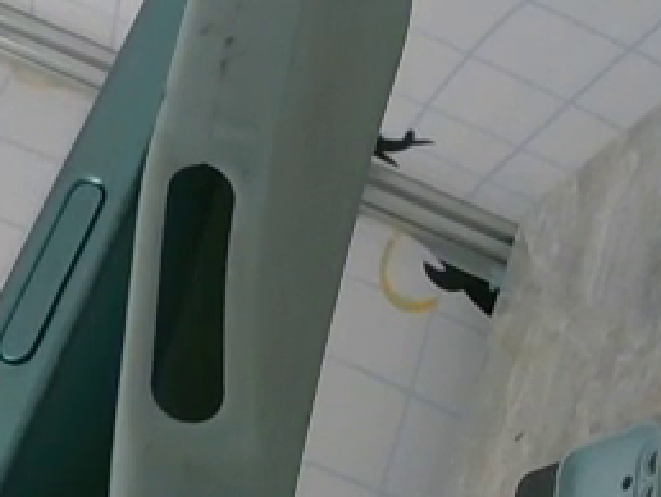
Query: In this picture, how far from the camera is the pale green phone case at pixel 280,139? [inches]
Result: I'd estimate 3.4 in.
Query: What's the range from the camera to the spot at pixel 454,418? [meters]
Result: The depth is 0.857 m.
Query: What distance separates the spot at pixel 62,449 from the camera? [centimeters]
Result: About 9.7 cm.
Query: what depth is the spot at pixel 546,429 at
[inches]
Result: The depth is 24.8 in.
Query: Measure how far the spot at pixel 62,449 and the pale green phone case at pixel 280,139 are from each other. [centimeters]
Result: 3.8 cm or so.
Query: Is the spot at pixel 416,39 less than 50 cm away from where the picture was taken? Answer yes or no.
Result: no
